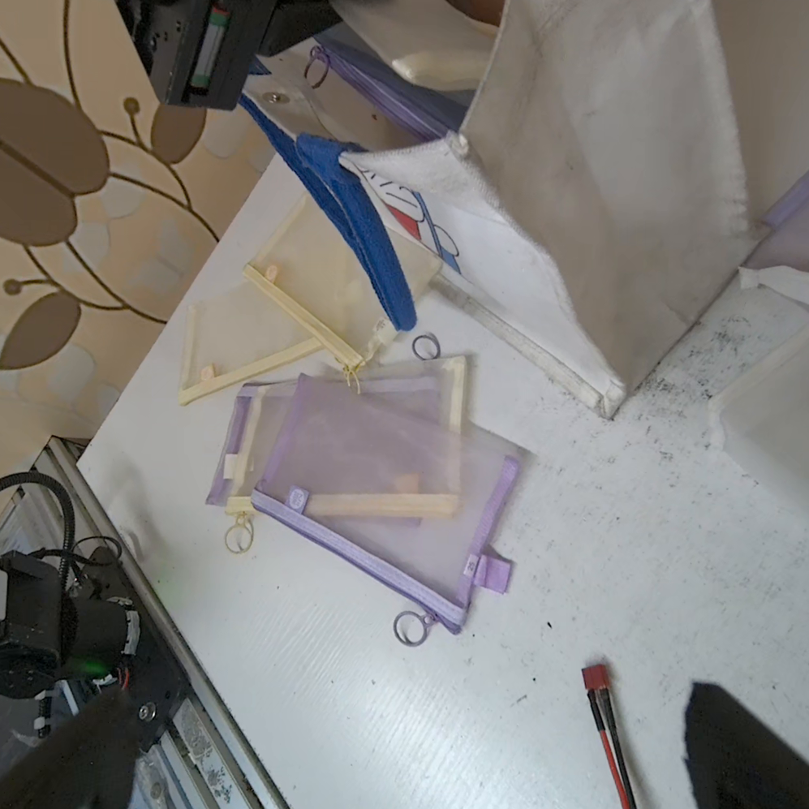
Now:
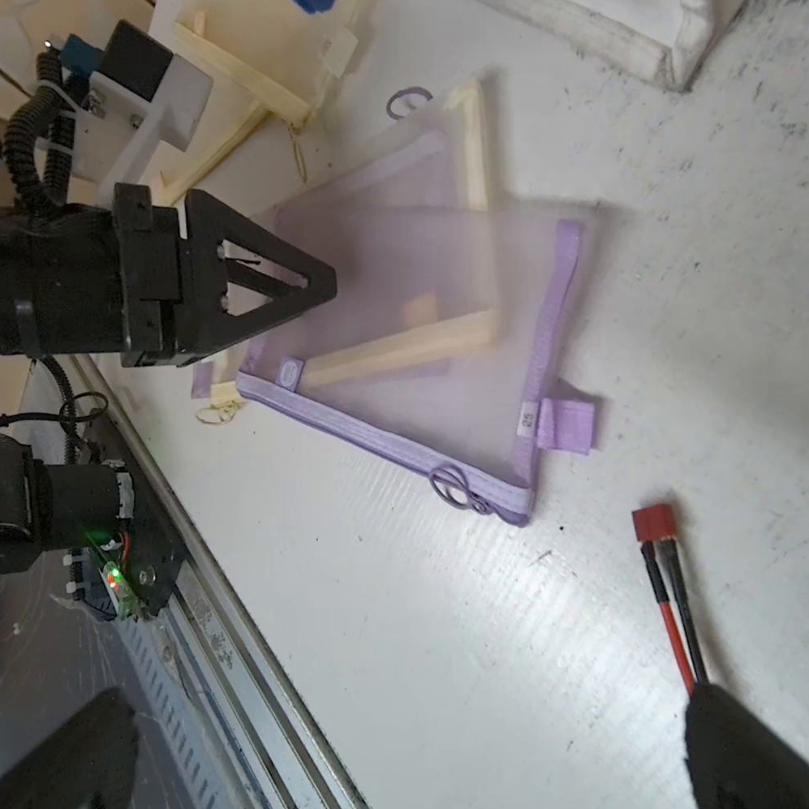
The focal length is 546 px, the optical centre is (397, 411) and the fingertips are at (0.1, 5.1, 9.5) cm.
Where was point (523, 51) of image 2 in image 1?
[513, 365]
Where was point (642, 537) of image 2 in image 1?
[588, 685]
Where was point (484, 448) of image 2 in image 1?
[438, 578]
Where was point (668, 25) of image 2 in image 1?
[602, 384]
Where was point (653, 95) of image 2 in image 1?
[593, 416]
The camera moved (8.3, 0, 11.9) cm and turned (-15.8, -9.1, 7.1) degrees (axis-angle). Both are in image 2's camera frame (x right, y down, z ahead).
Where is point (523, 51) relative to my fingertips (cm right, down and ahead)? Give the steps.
In image 1: (513, 365)
Lens distortion: small, but non-square pixels can throw off triangulation
Depth by eye ~ 24.6 cm
Right of the camera ~ 5.7 cm
Down from the camera ~ -15.1 cm
From the fingertips = (right, down, depth) - fingertips = (5.7, -15.1, 24.6) - (0.1, 5.1, 9.5) = (5.6, -20.2, 15.1) cm
Between the fingers? no
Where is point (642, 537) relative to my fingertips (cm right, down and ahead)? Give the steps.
In image 1: (588, 685)
Lens distortion: small
Without the rotation = (588, 685) rotated by (15.8, 9.1, -7.1) degrees = (693, 499)
Shift in x = 693 - 642 = 51 px
Pixels from centre = 693 - 397 = 296 px
Depth = (focal length * move right - pixels from centre * move ahead) / shift = (546 * 8.3 - 296 * 11.9) / 51 = (4531.8 - 3522.4) / 51 = 1009.4 / 51 = 19.8 cm
Right of the camera ~ 8.9 cm
Down from the camera ~ 4.3 cm
From the fingertips = (right, down, depth) - fingertips = (8.9, 4.3, 19.8) - (0.1, 5.1, 9.5) = (8.8, -0.8, 10.3) cm
Between the fingers? no
